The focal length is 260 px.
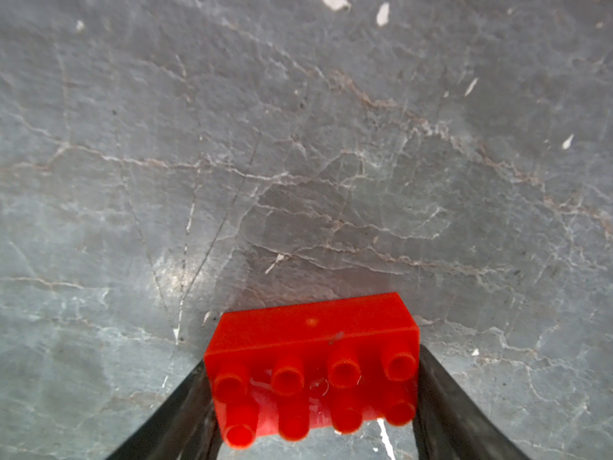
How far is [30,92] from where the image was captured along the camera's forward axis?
7.4 cm

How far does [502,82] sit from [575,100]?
0.026 metres

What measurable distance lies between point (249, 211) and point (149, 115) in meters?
0.038

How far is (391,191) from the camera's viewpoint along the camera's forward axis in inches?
3.29

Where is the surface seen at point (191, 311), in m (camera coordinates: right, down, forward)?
(-0.040, 0.026, 0.094)

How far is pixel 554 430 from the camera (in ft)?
0.377

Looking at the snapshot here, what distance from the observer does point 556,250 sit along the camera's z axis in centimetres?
9.1

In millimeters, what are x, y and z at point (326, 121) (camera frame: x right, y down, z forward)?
(6, -31, 77)

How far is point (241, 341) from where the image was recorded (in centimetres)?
7.8

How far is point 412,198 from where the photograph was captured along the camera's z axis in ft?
0.276

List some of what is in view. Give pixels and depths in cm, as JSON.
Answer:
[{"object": "floor", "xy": [311, 159], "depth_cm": 8.0}, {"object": "red lego brick", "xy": [311, 350], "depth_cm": 7.5}]

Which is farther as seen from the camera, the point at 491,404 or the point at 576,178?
the point at 491,404

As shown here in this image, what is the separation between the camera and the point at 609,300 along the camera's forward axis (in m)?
0.097

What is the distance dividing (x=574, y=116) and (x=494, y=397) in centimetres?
10.6

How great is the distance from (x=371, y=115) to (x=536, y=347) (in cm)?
11.1

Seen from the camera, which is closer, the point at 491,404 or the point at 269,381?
the point at 269,381

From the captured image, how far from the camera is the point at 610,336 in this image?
0.102 meters
